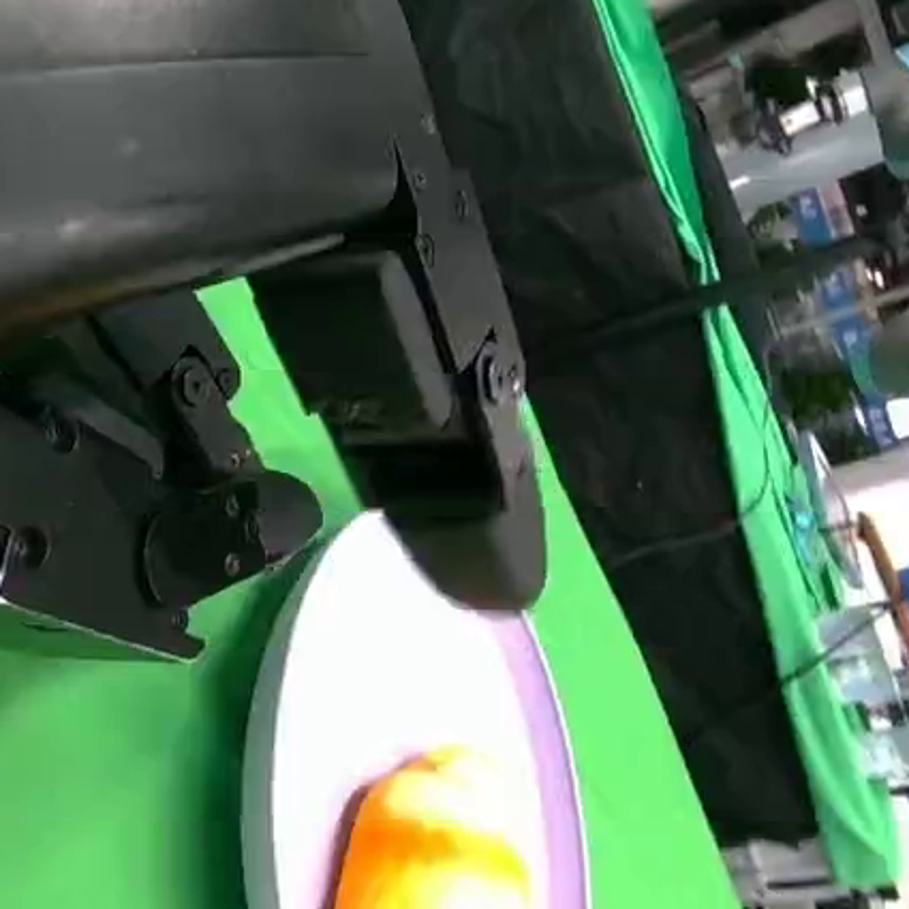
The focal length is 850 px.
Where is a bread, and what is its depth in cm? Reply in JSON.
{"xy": [433, 875], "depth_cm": 21.2}
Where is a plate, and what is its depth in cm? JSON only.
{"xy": [381, 674], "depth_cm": 27.5}
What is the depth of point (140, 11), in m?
0.07
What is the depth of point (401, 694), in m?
0.28
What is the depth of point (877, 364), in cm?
152.2
